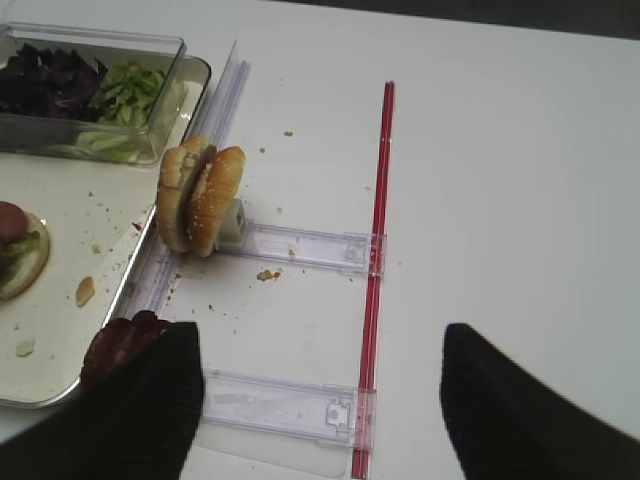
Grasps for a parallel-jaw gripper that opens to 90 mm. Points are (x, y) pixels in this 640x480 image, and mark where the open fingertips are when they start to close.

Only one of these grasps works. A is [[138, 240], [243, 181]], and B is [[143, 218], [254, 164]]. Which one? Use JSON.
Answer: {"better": "B", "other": "finger_hits_object"}

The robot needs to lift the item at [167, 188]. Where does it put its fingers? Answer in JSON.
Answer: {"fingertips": [[156, 178], [254, 203]]}

